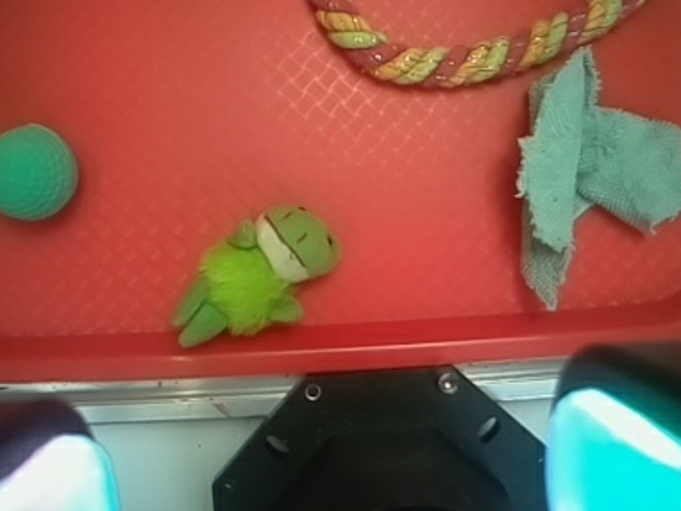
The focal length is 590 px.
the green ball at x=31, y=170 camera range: 236 millimetres
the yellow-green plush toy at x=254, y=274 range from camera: 240 millimetres
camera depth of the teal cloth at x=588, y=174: 261 millimetres
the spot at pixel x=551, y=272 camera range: 263 millimetres
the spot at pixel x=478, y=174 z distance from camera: 268 millimetres
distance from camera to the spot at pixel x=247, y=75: 264 millimetres
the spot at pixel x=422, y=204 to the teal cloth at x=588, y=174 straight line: 76 millimetres
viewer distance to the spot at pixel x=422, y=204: 268 millimetres
